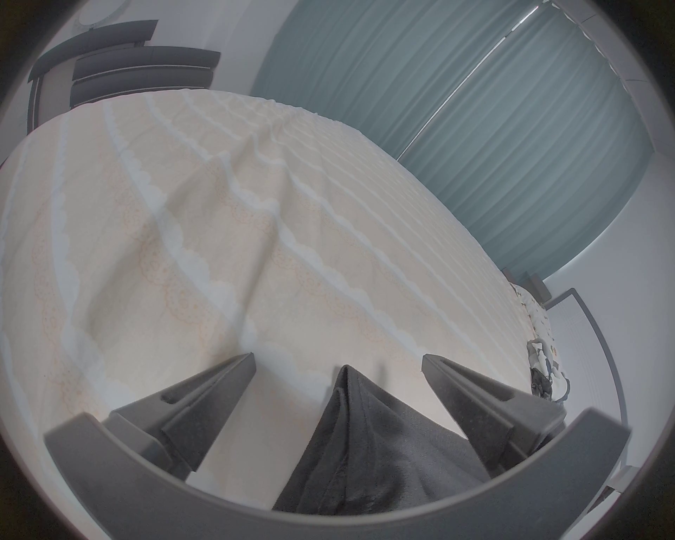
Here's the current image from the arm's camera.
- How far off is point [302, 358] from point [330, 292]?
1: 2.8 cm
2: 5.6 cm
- 2
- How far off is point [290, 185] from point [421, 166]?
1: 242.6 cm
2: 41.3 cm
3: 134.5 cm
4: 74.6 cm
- 3
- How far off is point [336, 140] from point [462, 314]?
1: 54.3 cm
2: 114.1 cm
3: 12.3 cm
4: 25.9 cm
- 1
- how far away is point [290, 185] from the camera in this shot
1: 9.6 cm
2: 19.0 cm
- 2
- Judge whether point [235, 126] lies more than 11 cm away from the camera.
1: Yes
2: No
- 1
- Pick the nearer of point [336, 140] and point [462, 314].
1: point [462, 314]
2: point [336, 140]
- 1
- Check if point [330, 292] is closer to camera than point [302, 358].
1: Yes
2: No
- 2
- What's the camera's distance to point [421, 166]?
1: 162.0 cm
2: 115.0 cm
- 2
